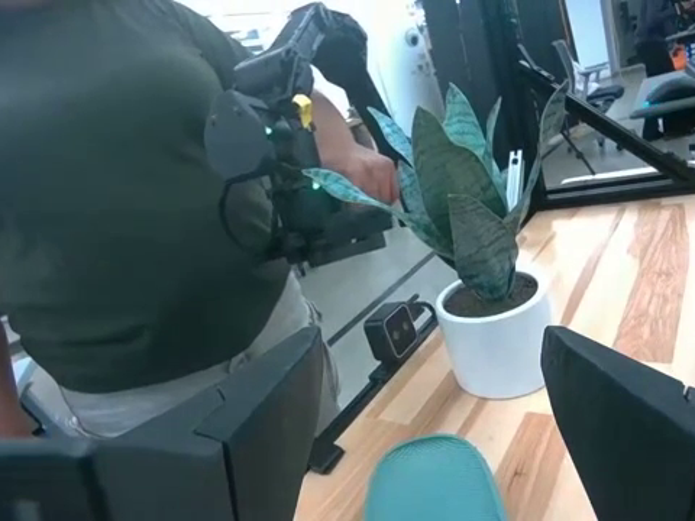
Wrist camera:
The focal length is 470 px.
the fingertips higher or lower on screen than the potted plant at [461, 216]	lower
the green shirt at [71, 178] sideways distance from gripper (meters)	0.284 left
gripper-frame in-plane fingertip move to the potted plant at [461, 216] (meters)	0.037 right, 0.027 down
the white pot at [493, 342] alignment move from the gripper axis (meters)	0.068 right, 0.127 down
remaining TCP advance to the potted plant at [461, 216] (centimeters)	21.5
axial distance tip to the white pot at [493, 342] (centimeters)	22.0
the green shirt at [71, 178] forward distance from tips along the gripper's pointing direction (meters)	0.303
